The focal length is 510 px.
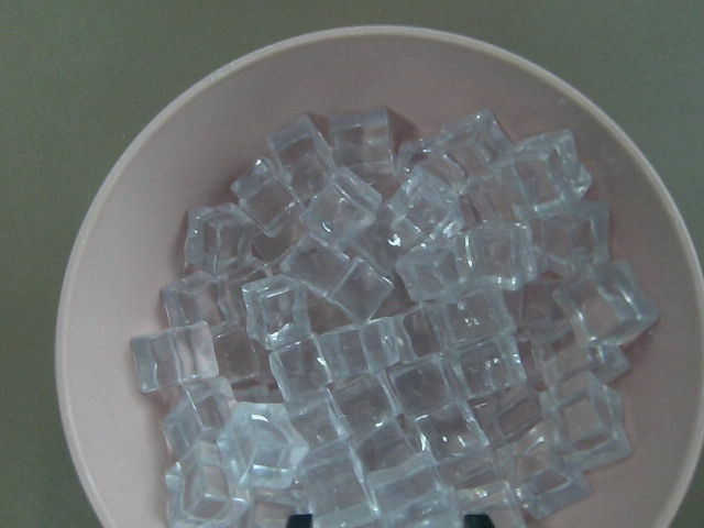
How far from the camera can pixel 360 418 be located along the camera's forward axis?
205 millimetres

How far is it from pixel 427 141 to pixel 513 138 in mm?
34

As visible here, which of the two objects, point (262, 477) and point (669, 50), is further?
point (669, 50)

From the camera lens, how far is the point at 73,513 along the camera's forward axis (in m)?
0.253

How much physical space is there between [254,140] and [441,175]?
75 millimetres

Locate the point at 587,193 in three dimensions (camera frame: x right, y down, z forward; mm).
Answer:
(83, -26, 180)

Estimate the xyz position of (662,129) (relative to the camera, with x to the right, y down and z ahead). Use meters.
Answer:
(0.155, -0.069, 0.254)

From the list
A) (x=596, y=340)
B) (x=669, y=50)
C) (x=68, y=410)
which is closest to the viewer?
(x=68, y=410)

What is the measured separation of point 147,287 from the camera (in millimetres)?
198

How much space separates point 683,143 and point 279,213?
7.98 inches

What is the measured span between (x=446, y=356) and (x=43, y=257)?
0.215 m

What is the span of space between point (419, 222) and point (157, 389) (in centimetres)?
12.0

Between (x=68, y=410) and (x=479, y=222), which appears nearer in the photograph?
(x=68, y=410)

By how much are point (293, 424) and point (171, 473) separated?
0.048 meters

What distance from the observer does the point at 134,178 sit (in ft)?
0.568

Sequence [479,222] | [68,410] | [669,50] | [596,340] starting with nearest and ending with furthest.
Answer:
[68,410]
[596,340]
[479,222]
[669,50]

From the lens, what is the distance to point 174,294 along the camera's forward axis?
20.1 centimetres

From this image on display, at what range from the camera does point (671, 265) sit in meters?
0.162

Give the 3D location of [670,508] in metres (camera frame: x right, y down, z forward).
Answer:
(0.102, 0.077, 0.162)

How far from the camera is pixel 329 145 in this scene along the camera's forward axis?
0.210 meters

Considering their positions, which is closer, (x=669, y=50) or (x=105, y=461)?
(x=105, y=461)

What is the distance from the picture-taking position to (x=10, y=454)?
0.848 feet

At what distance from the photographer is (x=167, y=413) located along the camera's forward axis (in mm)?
199
